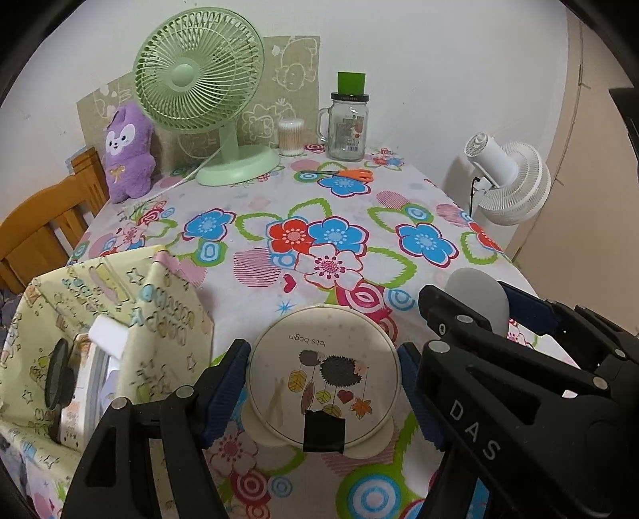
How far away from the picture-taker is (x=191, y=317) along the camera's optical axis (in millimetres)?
155

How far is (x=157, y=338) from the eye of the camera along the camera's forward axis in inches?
4.17

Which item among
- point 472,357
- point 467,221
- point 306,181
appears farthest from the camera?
point 306,181

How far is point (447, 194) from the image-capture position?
761mm

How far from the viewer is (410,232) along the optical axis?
0.980 ft

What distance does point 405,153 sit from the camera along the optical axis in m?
0.615

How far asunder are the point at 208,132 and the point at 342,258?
46.0cm

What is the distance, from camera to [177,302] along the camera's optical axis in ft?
0.450

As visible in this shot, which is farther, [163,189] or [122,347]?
[163,189]

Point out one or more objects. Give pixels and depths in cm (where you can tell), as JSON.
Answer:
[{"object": "white fan", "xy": [507, 179], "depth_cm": 50.4}, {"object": "glass mug jar", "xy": [347, 127]}, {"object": "floral cloth", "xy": [247, 187], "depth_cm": 37.8}, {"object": "fuzzy purple plush toy", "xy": [127, 152]}, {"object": "round cream case", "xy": [323, 375], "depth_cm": 10.6}, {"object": "green plastic desk fan", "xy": [200, 76]}]

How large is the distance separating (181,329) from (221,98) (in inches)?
12.31

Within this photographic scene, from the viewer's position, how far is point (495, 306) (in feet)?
0.376

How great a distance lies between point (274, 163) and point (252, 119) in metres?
0.156

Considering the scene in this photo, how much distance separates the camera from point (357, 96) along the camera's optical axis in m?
0.355

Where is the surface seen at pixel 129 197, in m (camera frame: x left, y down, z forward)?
(0.426, -0.180, 0.399)

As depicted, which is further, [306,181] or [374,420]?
[306,181]

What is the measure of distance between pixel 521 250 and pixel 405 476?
1325 millimetres

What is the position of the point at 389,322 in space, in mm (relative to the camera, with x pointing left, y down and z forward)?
(-60, 39, 210)
